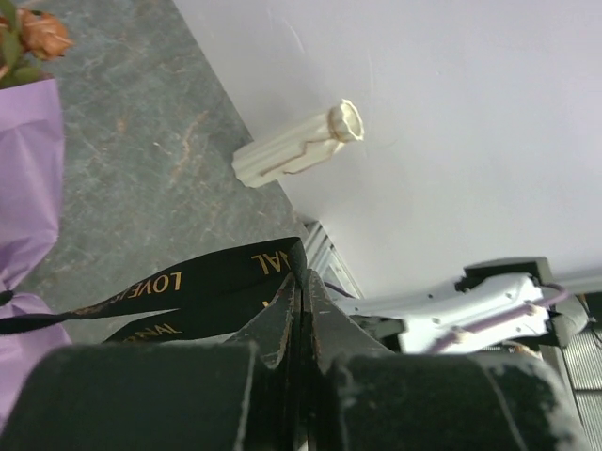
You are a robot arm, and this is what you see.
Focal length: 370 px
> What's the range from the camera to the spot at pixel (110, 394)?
31 millimetres
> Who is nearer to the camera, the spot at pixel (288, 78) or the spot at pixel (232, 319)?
The spot at pixel (232, 319)
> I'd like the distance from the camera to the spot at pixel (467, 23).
577 millimetres
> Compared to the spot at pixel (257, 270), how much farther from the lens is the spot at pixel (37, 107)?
166 millimetres
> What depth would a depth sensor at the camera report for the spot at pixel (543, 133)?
631 millimetres
